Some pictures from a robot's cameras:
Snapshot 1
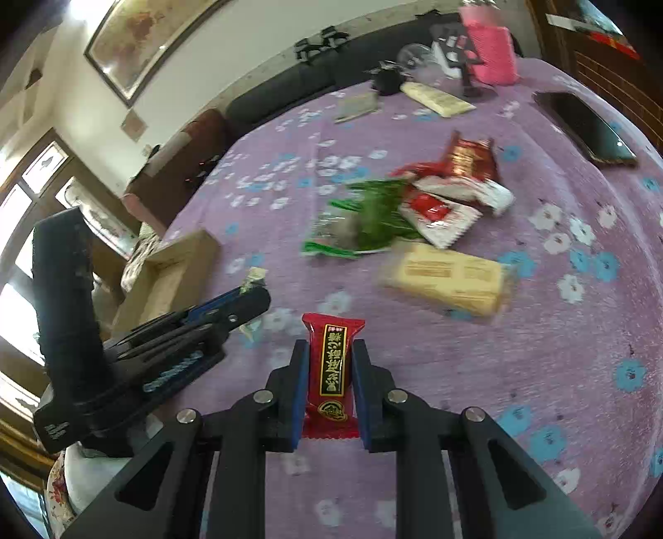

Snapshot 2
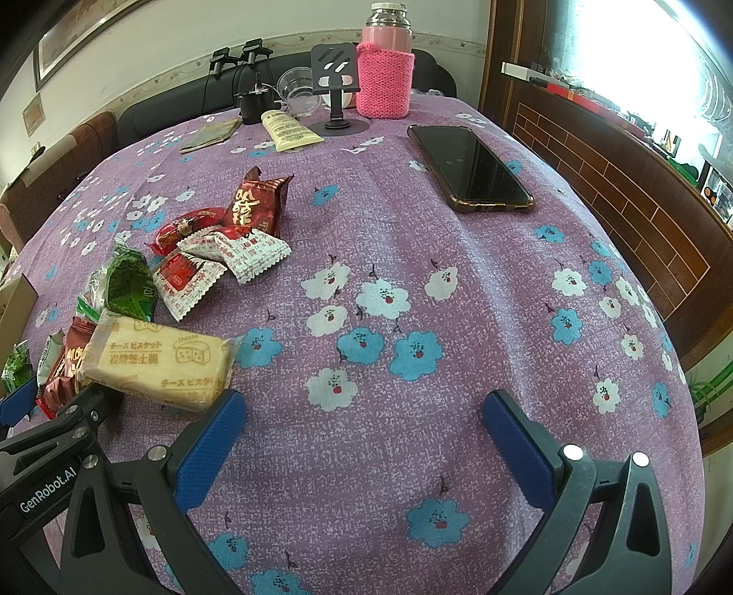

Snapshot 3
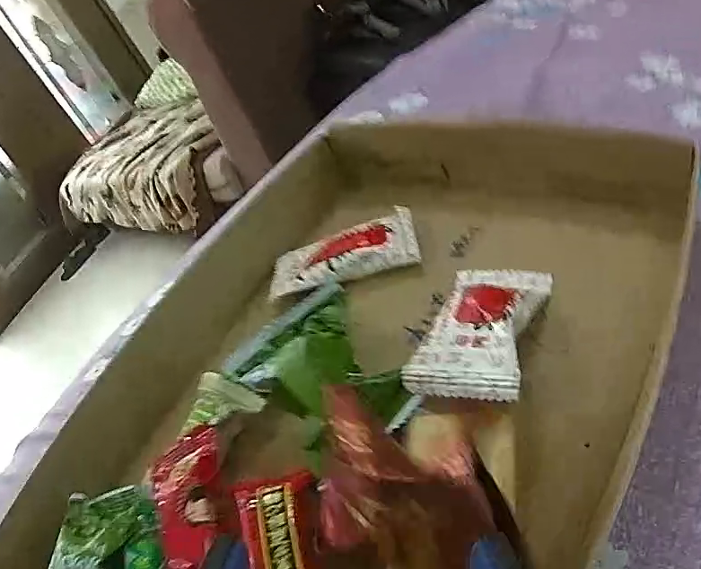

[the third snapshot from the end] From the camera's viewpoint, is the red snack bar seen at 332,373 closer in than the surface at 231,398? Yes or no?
yes
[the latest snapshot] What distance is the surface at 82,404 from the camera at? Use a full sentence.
The surface at 82,404 is at a depth of 8.7 inches.
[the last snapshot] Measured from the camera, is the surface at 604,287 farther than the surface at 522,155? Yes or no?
no
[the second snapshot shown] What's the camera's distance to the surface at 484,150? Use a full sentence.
Relative to the camera, the surface at 484,150 sits at a depth of 9.1 inches.
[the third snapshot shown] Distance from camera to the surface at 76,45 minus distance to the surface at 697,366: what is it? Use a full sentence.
Seen from the camera, the surface at 76,45 lies further off than the surface at 697,366 by about 102.2 inches.
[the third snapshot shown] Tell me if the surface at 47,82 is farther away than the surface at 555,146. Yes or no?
yes
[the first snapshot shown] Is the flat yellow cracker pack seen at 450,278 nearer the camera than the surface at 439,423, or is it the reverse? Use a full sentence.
Between the flat yellow cracker pack seen at 450,278 and the surface at 439,423, the one closer to the camera is the surface at 439,423.
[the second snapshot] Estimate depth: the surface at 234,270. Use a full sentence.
The distance between the lens and the surface at 234,270 is 5.4 inches.
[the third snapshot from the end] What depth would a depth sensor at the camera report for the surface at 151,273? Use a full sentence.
The scene depth at the surface at 151,273 is 15.4 inches.
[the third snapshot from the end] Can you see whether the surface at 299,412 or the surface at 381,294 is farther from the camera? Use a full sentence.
Between the surface at 299,412 and the surface at 381,294, the one lying at greater depth is the surface at 381,294.
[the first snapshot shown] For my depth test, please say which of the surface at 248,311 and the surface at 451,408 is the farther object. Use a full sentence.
Depth comparison of the surface at 248,311 and the surface at 451,408: the farther is the surface at 248,311.
